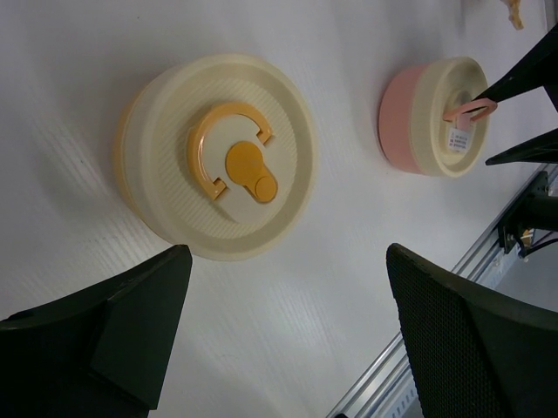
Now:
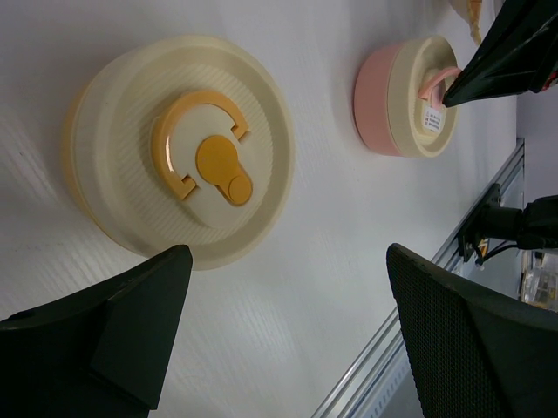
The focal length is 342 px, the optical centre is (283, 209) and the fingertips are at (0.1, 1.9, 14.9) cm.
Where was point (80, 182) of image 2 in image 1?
[129, 187]
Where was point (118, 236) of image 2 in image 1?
[160, 232]
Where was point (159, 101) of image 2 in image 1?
[193, 113]
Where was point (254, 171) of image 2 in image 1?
[278, 172]
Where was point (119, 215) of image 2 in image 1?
[160, 215]
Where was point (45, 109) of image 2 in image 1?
[100, 121]
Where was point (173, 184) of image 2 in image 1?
[205, 186]
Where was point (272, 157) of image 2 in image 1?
[296, 157]
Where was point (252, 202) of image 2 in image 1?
[277, 200]
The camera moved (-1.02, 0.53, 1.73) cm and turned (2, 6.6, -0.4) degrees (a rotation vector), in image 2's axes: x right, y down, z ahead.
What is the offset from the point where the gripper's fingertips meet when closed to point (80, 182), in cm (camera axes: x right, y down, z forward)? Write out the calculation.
Same point in image 1: (129, 187)
Lens distortion: small
Without the rotation = (129, 187) rotated by (-2, -6.6, 0.4) degrees = (79, 197)
Parallax in y = 197 - 182 = 15 px
Pixels from centre = 197 - 209 = -12 px
Depth = (focal length · move down - pixels from centre · move ahead) / parallax = (342 · 0.53 - (-12) · 1.73) / 15 = (181.26 - (-20.76)) / 15 = 202.02 / 15 = 13.5 cm
Right of the camera = (x - centre x) · depth / focal length = (80 - 283) · 13.5 / 342 = -8.0 cm
Down from the camera = (y - centre y) · depth / focal length = (182 - 209) · 13.5 / 342 = -1.1 cm
Offset = (right, down, depth) - fingertips = (-8.0, -1.1, 13.5) - (0.1, 1.9, 14.9) = (-8.1, -3.0, -1.4) cm
Would the fingertips close on that exact spot? no
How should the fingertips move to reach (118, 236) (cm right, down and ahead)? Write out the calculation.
Same point in image 1: (160, 232)
Lens distortion: small
Without the rotation = (160, 232) rotated by (-2, -6.6, 0.4) degrees = (113, 244)
Parallax in y = 244 - 236 = 8 px, too small to triangulate
Depth ≈ 14.8 cm
Right of the camera = (x - centre x) · depth / focal length = (118 - 283) · 14.8 / 342 = -7.1 cm
Down from the camera = (y - centre y) · depth / focal length = (236 - 209) · 14.8 / 342 = 1.2 cm
Offset = (right, down, depth) - fingertips = (-7.1, 1.2, 14.8) - (0.1, 1.9, 14.9) = (-7.2, -0.7, -0.1) cm
Would the fingertips close on that exact spot? no
